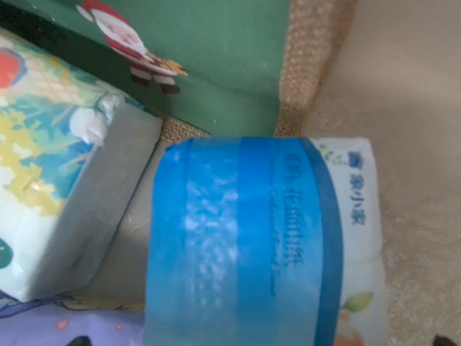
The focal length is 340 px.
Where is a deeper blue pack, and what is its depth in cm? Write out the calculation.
Pixel: (238, 262)
Opposite edges: (145, 305), (386, 305)
Size in pixels = 386 - 145 = 241 px
True size ≈ 6.2 cm
Depth = focal length * true size / size in pixels = 340 * 6.2 / 241 = 8.7 cm
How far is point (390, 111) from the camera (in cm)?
19.4
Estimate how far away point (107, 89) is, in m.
0.142
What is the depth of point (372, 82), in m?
0.198
